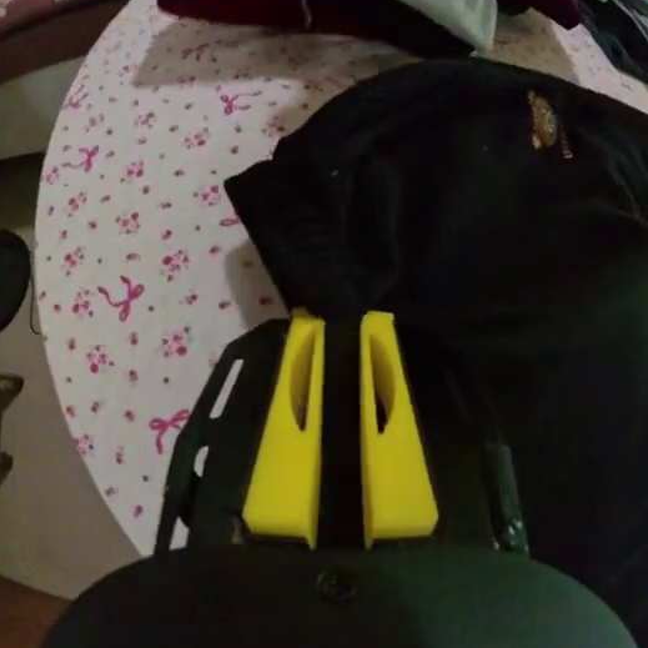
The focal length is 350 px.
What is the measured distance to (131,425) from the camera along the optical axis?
0.196 metres

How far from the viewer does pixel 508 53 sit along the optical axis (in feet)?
0.951

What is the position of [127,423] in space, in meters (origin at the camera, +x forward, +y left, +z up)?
(0.196, 0.123, -0.062)

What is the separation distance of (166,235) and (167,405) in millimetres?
111

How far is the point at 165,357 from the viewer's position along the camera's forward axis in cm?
20.5

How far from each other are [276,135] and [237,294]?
12.7 cm

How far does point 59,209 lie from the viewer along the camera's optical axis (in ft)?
0.728

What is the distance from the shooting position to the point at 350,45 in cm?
26.7

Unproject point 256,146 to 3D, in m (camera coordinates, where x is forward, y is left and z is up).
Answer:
(0.238, 0.051, 0.131)

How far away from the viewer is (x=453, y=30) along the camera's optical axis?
0.209m

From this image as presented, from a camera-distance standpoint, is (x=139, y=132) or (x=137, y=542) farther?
(x=139, y=132)

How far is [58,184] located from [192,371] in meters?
0.199

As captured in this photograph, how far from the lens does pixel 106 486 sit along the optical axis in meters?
0.187

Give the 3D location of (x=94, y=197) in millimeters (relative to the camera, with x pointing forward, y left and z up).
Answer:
(225, 176, 94)

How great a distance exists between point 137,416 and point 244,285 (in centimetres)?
10.6

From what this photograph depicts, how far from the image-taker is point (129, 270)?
0.706 feet

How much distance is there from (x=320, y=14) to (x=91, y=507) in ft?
4.398

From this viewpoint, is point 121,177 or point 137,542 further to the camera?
point 121,177

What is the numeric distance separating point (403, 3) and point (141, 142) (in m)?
0.234

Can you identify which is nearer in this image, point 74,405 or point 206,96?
point 74,405

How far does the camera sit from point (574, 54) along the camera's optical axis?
30.9 cm
